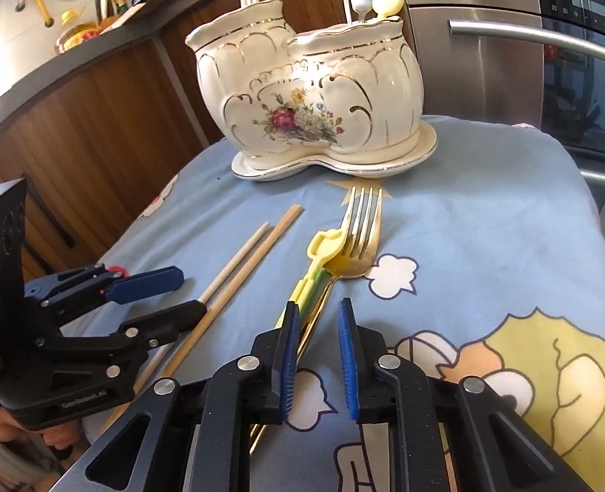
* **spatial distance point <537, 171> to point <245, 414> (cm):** 24.2
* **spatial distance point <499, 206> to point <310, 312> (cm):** 13.7
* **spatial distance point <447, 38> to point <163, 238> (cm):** 43.2
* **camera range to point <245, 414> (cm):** 6.6
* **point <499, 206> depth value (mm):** 146
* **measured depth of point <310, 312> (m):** 0.141
